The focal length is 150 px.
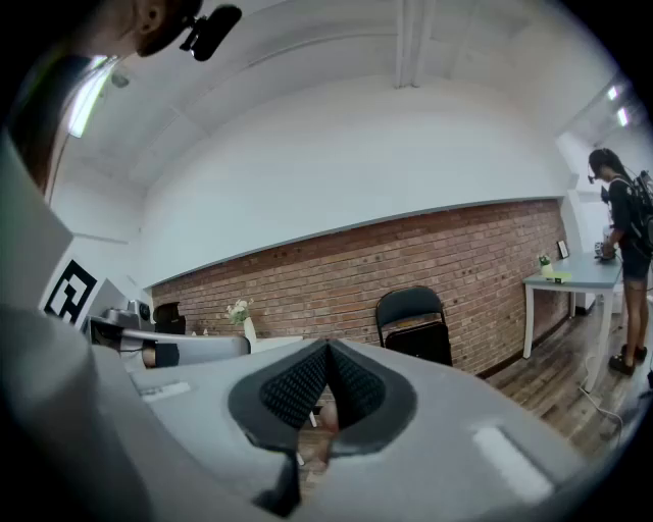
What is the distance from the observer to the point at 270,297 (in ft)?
3.673

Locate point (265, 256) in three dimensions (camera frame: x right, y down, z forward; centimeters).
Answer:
(-48.9, -4.0, 115.3)

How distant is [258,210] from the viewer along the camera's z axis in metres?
1.033

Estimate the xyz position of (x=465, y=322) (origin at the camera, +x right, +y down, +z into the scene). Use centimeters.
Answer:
(98.9, 44.3, 86.3)

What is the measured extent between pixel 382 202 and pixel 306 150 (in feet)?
2.264

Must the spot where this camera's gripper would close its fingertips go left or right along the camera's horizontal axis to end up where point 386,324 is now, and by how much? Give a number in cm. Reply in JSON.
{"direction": "right", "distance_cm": 37.0}

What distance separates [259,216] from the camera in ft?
3.372

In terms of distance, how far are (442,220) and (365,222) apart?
1.934 ft

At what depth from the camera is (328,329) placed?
3.376 feet

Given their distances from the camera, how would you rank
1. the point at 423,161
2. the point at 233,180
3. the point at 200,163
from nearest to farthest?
the point at 423,161, the point at 233,180, the point at 200,163

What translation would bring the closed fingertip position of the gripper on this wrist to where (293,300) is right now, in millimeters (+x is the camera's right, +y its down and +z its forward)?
(-250, 227, 981)

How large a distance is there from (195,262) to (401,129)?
6.617 feet

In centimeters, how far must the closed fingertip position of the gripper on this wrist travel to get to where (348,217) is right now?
88.9

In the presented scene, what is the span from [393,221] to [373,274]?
393 mm

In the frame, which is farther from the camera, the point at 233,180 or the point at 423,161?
the point at 233,180

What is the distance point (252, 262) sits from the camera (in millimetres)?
1169

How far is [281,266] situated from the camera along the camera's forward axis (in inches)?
44.27

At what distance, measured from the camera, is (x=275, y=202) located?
1013 millimetres

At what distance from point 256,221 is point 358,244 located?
73.6 cm

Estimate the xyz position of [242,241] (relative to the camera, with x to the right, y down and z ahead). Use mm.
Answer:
(-632, -150, 1043)

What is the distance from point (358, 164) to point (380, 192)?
0.826ft

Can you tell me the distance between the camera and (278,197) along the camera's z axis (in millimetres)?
1013

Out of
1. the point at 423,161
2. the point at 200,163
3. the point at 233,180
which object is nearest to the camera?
the point at 423,161

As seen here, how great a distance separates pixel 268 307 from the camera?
1116 millimetres

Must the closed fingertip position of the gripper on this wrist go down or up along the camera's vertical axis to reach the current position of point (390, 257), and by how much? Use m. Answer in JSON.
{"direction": "up", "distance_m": 0.081}

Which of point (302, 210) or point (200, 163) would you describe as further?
point (200, 163)

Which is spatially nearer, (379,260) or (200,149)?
(379,260)
